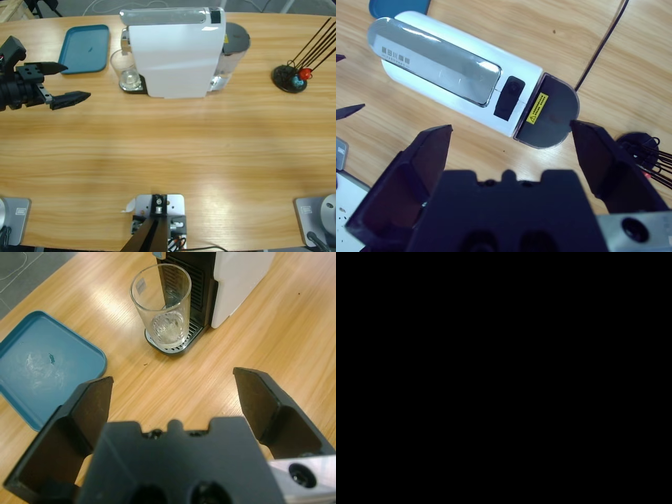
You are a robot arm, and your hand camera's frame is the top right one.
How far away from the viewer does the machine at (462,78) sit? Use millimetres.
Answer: 178 millimetres
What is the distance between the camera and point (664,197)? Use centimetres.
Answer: 38.1 centimetres
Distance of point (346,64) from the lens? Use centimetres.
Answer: 43.6 centimetres
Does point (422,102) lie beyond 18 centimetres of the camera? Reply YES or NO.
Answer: YES
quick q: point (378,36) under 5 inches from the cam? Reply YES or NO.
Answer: NO
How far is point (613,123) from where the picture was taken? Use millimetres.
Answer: 372 millimetres
